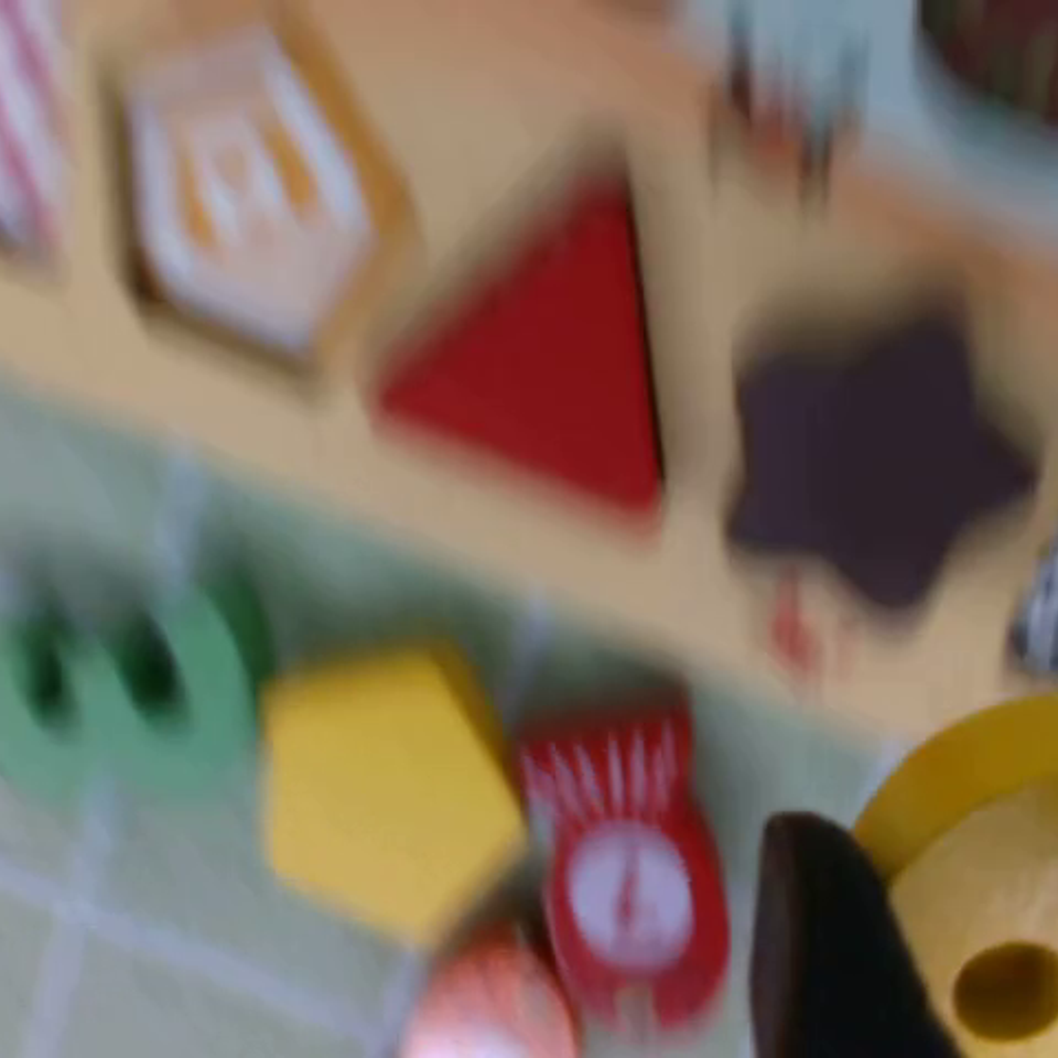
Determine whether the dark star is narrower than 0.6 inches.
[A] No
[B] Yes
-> [A] No
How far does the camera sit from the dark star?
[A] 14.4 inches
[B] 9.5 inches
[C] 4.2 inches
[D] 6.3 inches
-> [D] 6.3 inches
